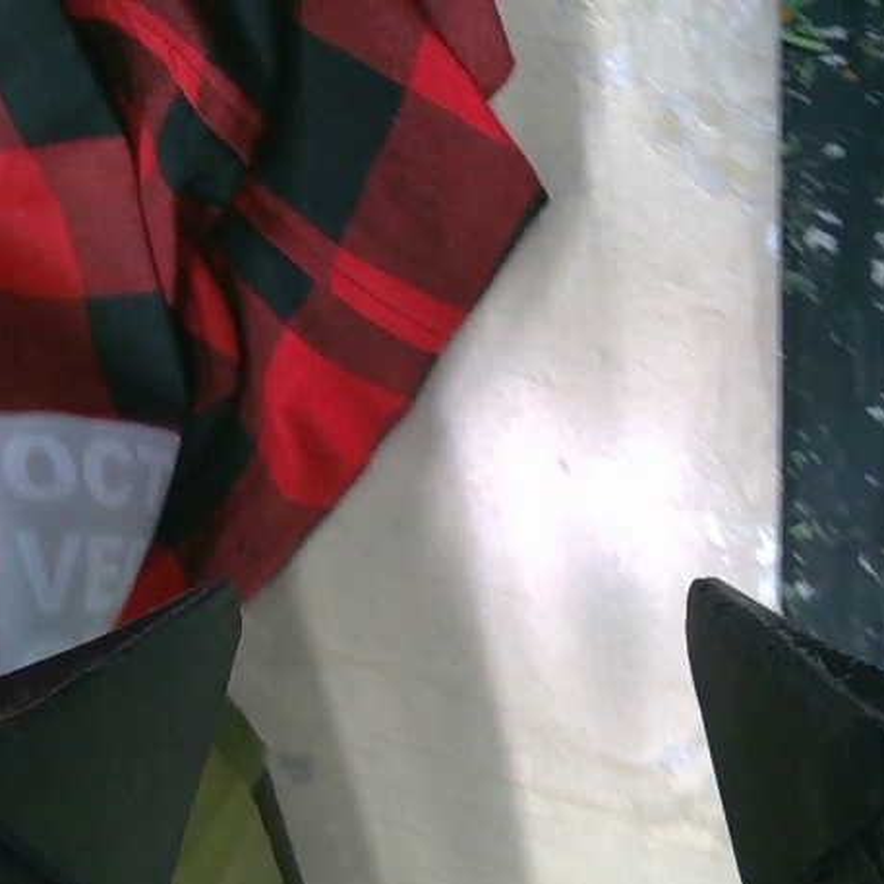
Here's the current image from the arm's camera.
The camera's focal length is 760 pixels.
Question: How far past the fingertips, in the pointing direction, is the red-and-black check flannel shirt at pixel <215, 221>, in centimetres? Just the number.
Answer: 9.0

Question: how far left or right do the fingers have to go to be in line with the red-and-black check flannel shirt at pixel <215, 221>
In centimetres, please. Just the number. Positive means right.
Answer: -6.2

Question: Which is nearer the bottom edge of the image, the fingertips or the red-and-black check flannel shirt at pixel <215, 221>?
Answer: the fingertips

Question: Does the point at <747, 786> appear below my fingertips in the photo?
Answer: yes

